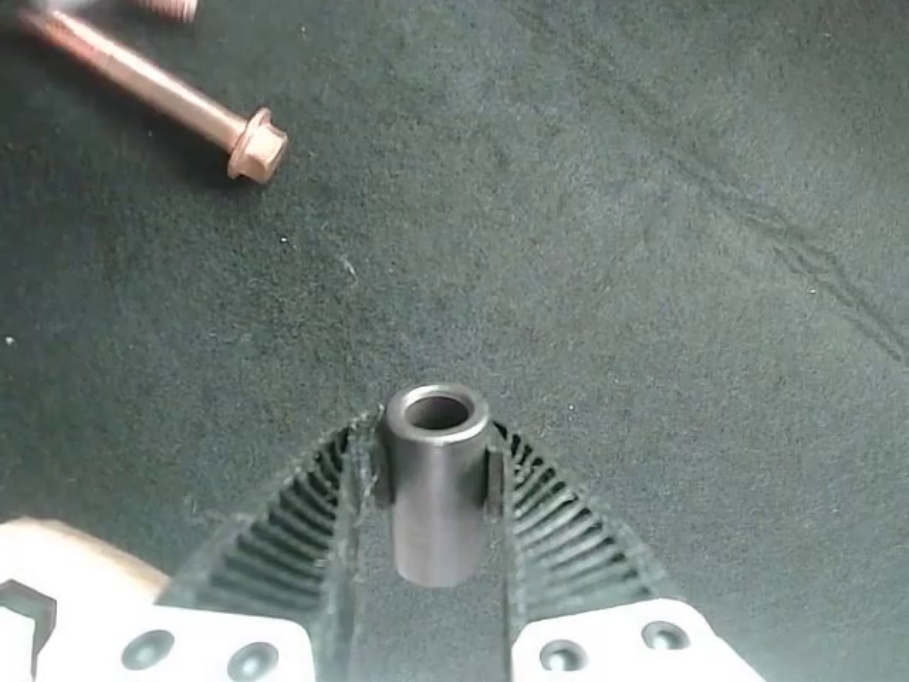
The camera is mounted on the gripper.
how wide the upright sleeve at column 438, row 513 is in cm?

~1.8 cm.

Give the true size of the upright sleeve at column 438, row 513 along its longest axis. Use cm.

~4.1 cm.

